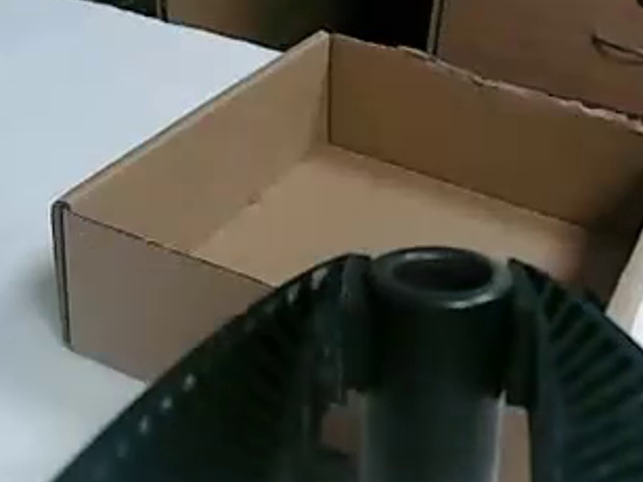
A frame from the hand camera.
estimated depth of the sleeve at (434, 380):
0.12 m
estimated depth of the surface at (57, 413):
0.28 m
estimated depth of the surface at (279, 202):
0.37 m
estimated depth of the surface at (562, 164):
0.36 m
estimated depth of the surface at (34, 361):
0.30 m
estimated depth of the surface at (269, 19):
1.49 m
